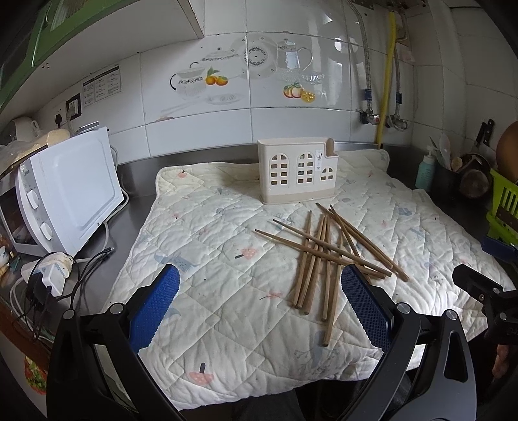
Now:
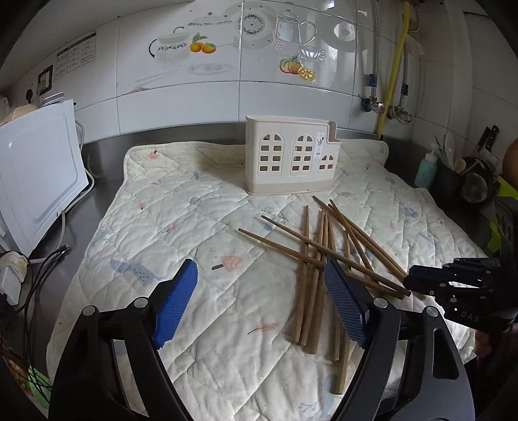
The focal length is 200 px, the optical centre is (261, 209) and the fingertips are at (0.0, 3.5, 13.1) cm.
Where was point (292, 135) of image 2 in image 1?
[295, 154]
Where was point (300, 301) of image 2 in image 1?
[299, 278]
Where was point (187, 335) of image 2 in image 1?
[215, 302]
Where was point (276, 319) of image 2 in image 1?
[280, 290]
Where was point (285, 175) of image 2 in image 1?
[292, 187]
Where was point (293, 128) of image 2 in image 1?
[295, 148]
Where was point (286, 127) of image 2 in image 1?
[290, 148]
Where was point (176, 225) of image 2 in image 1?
[206, 229]
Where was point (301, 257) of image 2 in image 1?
[302, 248]
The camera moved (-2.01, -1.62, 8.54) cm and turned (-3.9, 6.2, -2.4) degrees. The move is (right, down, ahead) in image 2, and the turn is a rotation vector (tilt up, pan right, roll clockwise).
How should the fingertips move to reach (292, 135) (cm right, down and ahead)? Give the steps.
In image 1: (295, 154)
Lens distortion: small
Without the rotation = (295, 154) rotated by (3.9, -6.2, 2.4) degrees = (276, 141)
Disparity in x = 276 - 292 = -16 px
Pixels from centre = 276 - 261 = 15 px
Depth = (focal length * move right - pixels from centre * move ahead) / disparity = (200 * (-2.01) - 15 * 8.54) / (-16) = (-402 - 128.1) / (-16) = -530.1 / (-16) = 33.1 cm
Right of the camera ≈ 5.5 cm
Down from the camera ≈ -13.0 cm
From the fingertips = (right, down, depth) - fingertips = (5.5, -13.0, 33.1) - (0.0, 3.5, 13.1) = (5.5, -16.5, 20.0) cm
Between the fingers? no
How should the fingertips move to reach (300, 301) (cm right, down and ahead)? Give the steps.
In image 1: (299, 278)
Lens distortion: too large to triangulate
Estimated depth ≈ 19.0 cm
Right of the camera ≈ 4.1 cm
Down from the camera ≈ 9.5 cm
From the fingertips = (right, down, depth) - fingertips = (4.1, 9.5, 19.0) - (0.0, 3.5, 13.1) = (4.1, 6.0, 5.9) cm
Between the fingers? no
